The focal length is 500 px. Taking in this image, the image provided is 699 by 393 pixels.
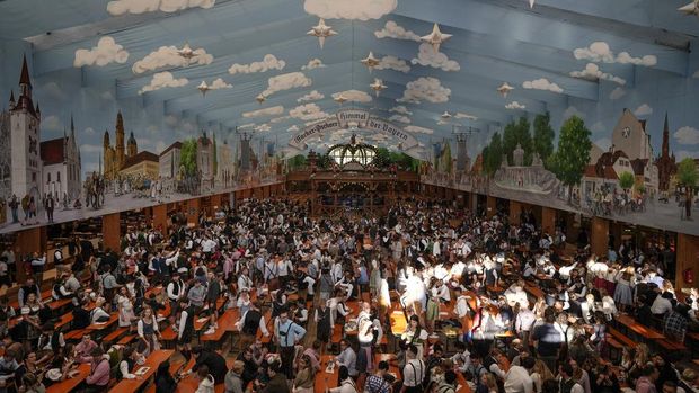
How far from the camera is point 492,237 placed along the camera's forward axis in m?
17.4

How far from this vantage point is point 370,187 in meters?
34.5

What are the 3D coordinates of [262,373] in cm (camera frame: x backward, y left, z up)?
(-611, 106, -216)

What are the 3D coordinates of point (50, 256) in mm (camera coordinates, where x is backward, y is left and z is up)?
(-15758, 9394, -1875)

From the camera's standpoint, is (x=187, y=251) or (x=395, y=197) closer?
(x=187, y=251)

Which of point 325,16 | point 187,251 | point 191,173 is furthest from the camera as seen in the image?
point 191,173

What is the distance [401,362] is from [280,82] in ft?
45.3

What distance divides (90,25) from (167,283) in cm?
536

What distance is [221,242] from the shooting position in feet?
53.7

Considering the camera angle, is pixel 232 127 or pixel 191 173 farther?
pixel 232 127

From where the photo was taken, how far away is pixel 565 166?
16.2 m

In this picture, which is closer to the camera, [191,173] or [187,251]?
[187,251]

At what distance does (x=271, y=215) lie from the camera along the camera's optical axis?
24938 mm

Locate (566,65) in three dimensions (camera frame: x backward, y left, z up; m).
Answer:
(-13.00, -5.62, 3.39)

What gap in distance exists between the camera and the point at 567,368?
602cm

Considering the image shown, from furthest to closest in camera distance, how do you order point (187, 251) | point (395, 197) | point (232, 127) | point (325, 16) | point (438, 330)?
point (395, 197) → point (232, 127) → point (187, 251) → point (325, 16) → point (438, 330)

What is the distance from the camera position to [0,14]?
8102 millimetres

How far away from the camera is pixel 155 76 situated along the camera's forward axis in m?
14.4

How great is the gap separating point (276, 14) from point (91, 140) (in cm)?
571

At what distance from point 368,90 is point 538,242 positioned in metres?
10.4

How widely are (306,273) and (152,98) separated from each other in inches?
332

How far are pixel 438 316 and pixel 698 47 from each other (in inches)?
297

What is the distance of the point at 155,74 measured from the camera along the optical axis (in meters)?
14.4
